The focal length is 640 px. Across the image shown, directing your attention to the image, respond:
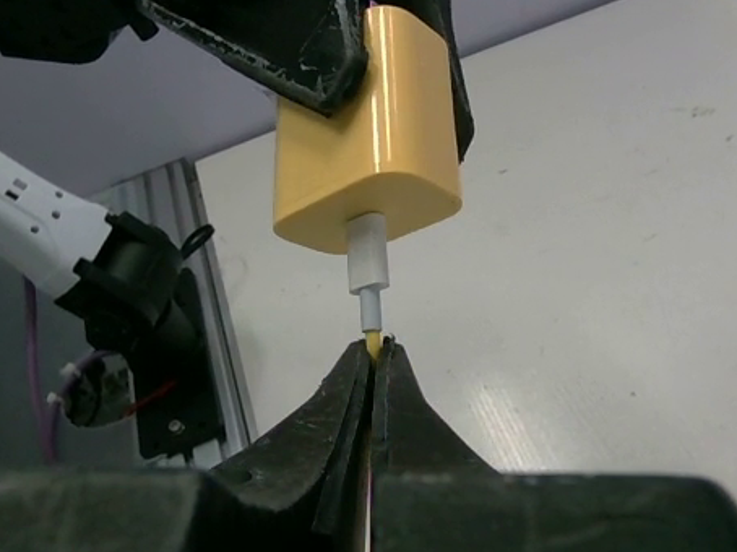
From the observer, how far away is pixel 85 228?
469 mm

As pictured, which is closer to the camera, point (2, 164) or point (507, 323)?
point (2, 164)

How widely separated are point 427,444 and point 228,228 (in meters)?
0.637

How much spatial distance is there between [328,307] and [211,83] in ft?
1.059

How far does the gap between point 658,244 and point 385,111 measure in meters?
0.492

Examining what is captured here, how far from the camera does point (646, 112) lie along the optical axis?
664 millimetres

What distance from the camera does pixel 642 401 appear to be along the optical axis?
18.34 inches

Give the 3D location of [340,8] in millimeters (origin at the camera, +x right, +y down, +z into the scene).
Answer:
(-6, -58, 138)

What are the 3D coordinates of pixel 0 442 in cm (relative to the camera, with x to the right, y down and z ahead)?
(-32.7, 14.8, 57.9)

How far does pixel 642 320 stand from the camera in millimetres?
509

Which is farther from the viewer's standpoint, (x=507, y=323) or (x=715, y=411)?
(x=507, y=323)

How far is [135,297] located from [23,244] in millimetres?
81

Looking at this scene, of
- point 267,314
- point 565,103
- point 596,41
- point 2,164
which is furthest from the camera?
point 596,41

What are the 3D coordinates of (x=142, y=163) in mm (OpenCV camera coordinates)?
(-272, -136, 780)

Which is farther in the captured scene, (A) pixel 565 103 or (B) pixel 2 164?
(A) pixel 565 103

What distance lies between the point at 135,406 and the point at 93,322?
0.103m

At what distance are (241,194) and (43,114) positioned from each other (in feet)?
0.739

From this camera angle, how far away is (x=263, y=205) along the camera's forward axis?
2.325 ft

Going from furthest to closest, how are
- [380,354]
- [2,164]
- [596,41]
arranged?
[596,41] → [2,164] → [380,354]

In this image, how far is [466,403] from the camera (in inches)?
19.65

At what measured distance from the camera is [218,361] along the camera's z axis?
0.573 m

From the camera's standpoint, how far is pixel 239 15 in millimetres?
161

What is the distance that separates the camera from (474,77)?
773 mm
